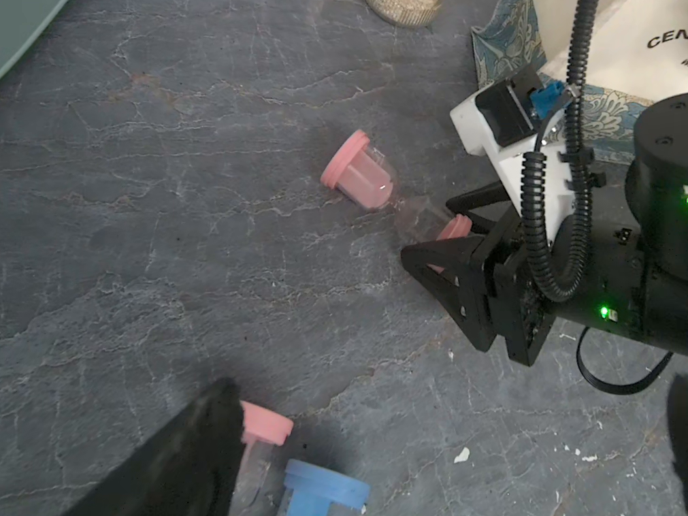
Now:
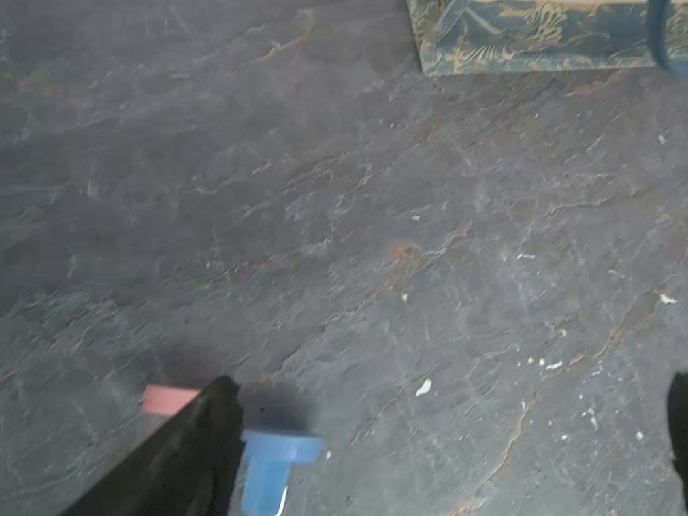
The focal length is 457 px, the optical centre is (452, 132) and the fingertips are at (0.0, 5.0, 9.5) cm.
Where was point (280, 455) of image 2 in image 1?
[322, 490]
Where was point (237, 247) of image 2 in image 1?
[302, 273]
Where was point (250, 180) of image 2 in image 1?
[322, 209]
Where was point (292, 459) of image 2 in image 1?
[333, 498]
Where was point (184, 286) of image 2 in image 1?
[248, 301]
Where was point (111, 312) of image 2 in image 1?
[179, 313]
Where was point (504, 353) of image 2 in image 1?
[541, 435]
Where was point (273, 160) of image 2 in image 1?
[344, 195]
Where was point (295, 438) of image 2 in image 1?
[339, 474]
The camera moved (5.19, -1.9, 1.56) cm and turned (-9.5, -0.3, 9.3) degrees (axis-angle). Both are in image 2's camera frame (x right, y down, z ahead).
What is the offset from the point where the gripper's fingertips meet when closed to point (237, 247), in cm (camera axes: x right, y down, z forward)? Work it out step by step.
In image 1: (302, 273)
Lens distortion: small
Without the rotation = (302, 273) rotated by (9.5, 0.3, -9.3) degrees = (328, 214)
Disparity in x = 328 - 237 = 91 px
Pixels from centre = 328 - 452 = -124 px
Depth = (focal length · move right - pixels from centre · move ahead) / disparity = (457 · 5.19 - (-124) · 1.56) / 91 = (2371.83 - (-193.44)) / 91 = 2565.27 / 91 = 28.2 cm
Right of the camera ≈ -13.2 cm
Down from the camera ≈ 6.6 cm
From the fingertips = (right, down, depth) - fingertips = (-13.2, 6.6, 28.2) - (0.0, 5.0, 9.5) = (-13.2, 1.6, 18.7) cm
Between the fingers? no
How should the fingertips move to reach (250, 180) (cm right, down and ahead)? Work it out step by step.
In image 1: (322, 209)
Lens distortion: small
Without the rotation = (322, 209) rotated by (9.5, 0.3, -9.3) degrees = (335, 152)
Disparity in x = 335 - 250 = 85 px
Pixels from centre = 335 - 452 = -117 px
Depth = (focal length · move right - pixels from centre · move ahead) / disparity = (457 · 5.19 - (-117) · 1.56) / 85 = (2371.83 - (-182.52)) / 85 = 2554.35 / 85 = 30.1 cm
Right of the camera ≈ -13.3 cm
Down from the camera ≈ 2.9 cm
From the fingertips = (right, down, depth) - fingertips = (-13.3, 2.9, 30.1) - (0.0, 5.0, 9.5) = (-13.3, -2.1, 20.6) cm
Between the fingers? no
